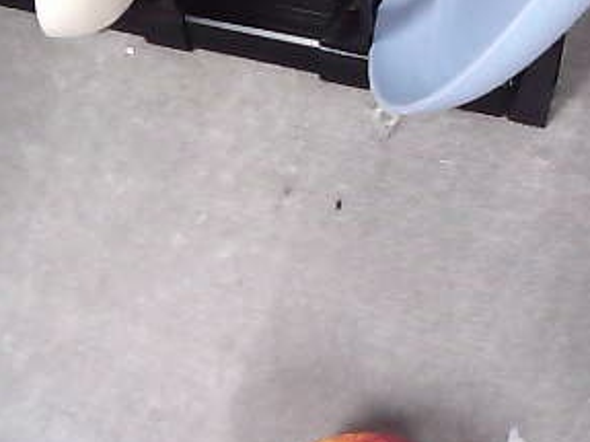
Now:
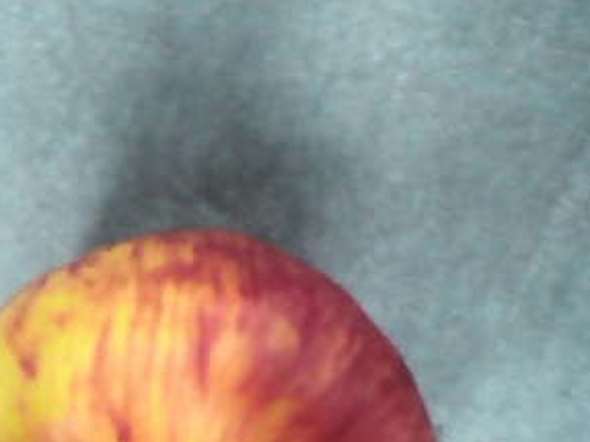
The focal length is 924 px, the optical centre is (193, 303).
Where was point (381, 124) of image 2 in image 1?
[479, 407]
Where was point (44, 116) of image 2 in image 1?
[333, 382]
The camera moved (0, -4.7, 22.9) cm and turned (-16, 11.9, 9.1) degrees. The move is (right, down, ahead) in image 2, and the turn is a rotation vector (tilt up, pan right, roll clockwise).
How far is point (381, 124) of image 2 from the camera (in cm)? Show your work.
Same point in image 1: (479, 407)
Lens distortion: small
Corrected for the turn = (479, 407) rotated by (16, -11.9, -9.1) degrees = (273, 118)
Disparity in x = 273 - 381 = -108 px
Pixels from centre = 273 - 193 = 80 px
Depth = (focal length * move right - pixels from centre * move ahead) / disparity = (924 * 0 - 80 * 22.9) / (-108) = (0 - 1832) / (-108) = -1832 / (-108) = 17.0 cm
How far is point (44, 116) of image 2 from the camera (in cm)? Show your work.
Same point in image 1: (333, 382)
Lens distortion: small
Corrected for the turn = (333, 382) rotated by (16, -11.9, -9.1) degrees = (130, 114)
Disparity in x = 130 - 44 = 86 px
Pixels from centre = 130 - 193 = -63 px
Depth = (focal length * move right - pixels from centre * move ahead) / disparity = (924 * 0 - (-63) * 22.9) / 86 = (0 - (-1442.7)) / 86 = 1442.7 / 86 = 16.8 cm
